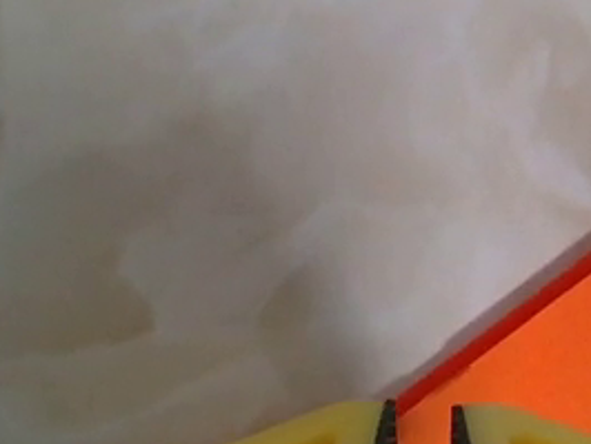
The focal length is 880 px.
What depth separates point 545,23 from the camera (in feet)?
0.385

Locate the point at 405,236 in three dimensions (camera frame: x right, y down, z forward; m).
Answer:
(0.013, 0.002, 0.105)

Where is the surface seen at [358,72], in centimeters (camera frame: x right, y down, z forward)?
(0.7, -1.7, 10.0)

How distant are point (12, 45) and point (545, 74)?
7.1cm

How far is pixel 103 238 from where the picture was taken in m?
0.085

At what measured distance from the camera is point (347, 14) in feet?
0.324

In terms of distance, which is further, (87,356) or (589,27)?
(589,27)

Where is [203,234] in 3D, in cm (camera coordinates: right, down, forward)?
(-0.9, 0.1, 9.1)

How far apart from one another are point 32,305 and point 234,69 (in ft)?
0.098

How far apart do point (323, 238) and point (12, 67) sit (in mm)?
37

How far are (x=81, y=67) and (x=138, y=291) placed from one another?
0.022 meters

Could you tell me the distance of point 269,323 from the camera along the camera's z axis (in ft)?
0.313

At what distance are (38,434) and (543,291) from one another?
68mm

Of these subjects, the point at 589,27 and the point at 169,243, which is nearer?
the point at 169,243

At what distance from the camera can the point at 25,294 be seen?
0.267 ft

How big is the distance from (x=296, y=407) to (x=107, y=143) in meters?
0.035

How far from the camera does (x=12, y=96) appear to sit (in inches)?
3.14

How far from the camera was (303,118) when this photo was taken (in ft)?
0.316

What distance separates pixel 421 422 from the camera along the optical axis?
10.7 centimetres

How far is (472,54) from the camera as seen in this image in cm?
11.0
